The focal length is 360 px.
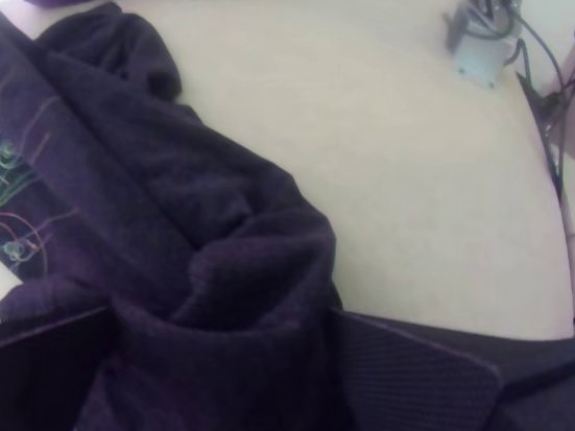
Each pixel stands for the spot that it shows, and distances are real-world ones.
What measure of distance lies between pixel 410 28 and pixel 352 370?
16.07 inches

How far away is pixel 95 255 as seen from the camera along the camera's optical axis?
5.05 inches

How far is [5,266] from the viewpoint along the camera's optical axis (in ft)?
0.497

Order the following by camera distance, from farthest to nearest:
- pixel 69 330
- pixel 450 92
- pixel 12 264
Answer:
pixel 450 92, pixel 12 264, pixel 69 330

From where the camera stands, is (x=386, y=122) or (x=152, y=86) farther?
(x=386, y=122)

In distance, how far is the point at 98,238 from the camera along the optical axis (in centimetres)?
12.9

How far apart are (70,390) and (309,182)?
0.597ft

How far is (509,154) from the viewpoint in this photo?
28.2 cm

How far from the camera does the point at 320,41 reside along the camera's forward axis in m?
0.321

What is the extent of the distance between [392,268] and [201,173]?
12.3cm

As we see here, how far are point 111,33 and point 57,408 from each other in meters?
0.260

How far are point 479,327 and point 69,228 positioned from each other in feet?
0.756

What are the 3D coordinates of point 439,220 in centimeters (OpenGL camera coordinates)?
(10.3, -0.3, -22.8)

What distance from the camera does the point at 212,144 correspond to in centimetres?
15.4

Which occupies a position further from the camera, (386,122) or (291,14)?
(291,14)

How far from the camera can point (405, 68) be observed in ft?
1.048

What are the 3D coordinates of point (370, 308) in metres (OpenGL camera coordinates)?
(0.047, -0.050, -0.190)

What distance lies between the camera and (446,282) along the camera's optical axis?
205mm

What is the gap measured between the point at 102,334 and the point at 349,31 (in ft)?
1.179

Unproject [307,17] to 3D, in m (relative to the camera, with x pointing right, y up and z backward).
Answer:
(0.030, 0.212, -0.347)

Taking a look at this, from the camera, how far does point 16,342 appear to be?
0.050 m

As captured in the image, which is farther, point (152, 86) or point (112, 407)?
point (152, 86)

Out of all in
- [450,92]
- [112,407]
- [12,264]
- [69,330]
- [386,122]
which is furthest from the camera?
[450,92]
